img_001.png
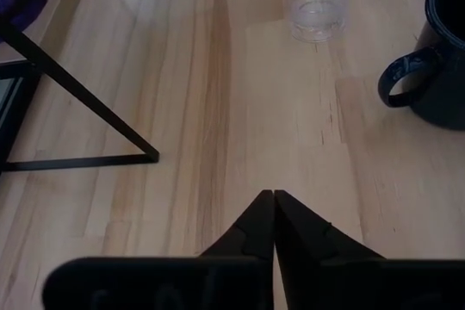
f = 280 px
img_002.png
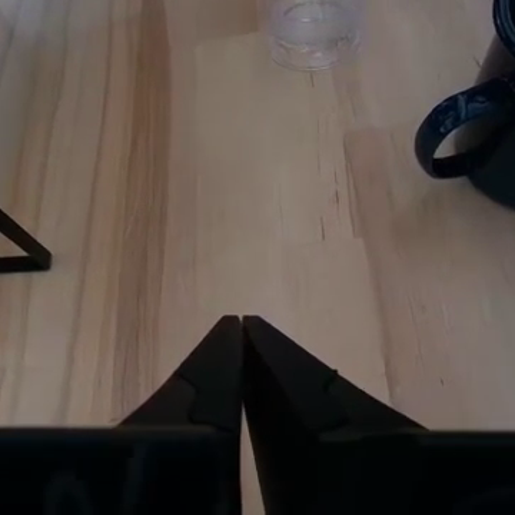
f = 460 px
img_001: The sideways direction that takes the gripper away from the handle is left.
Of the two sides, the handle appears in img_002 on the right.
